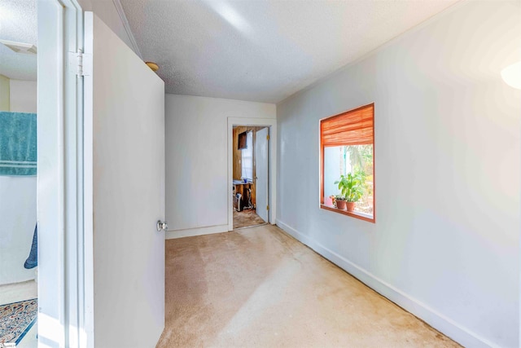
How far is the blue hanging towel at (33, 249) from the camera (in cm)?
109.6
